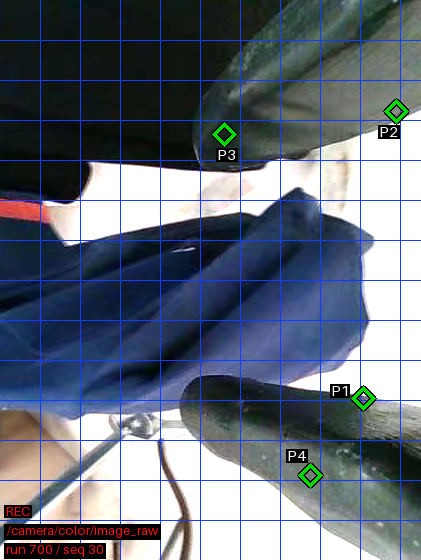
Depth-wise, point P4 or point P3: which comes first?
Between point P3 and point P4, the nearer to the camera turns out to be point P4.
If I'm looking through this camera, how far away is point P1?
Point P1 appears at a camera distance of 7.5 centimeters.
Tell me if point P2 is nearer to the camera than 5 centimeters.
no
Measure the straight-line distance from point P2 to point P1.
A string stretched from point P2 to point P1 would measure 4.9 centimeters.
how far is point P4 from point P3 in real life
The Euclidean distance from point P3 to point P4 measures 6.3 centimeters.
